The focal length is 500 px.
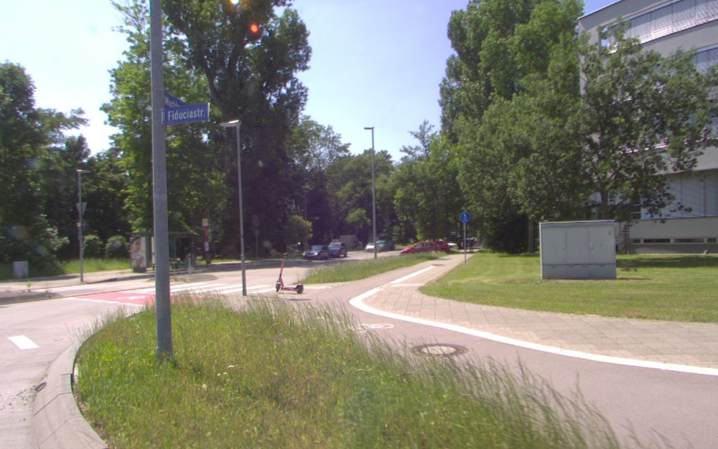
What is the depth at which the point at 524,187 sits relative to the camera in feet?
80.8

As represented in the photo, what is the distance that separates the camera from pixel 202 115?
19.1ft

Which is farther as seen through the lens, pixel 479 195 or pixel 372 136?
pixel 479 195

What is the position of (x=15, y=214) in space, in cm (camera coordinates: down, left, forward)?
(-60, 2123, 3023)

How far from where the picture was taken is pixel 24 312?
11480 mm

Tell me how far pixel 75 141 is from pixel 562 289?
4836cm

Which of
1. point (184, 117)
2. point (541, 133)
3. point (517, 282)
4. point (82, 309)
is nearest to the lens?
point (184, 117)

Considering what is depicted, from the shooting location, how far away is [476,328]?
321 inches

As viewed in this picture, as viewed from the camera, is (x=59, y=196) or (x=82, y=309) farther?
(x=59, y=196)

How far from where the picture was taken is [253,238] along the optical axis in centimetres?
5576

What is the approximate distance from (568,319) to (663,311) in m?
1.80

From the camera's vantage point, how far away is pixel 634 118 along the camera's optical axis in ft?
79.2

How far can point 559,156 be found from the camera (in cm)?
2376

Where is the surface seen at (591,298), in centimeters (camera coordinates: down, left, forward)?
(151, -494, 1074)

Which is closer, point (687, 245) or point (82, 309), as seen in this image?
point (82, 309)

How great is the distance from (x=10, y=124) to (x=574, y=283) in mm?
30304

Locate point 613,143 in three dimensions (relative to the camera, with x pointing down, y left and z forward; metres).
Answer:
(-3.51, -11.54, 23.11)

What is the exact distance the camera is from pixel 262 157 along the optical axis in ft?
155

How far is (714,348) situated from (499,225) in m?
42.5

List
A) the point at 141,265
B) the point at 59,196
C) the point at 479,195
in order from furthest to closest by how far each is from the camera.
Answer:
1. the point at 59,196
2. the point at 479,195
3. the point at 141,265

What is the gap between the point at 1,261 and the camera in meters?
28.4

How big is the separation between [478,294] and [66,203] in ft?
145

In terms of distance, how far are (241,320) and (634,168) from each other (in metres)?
24.0
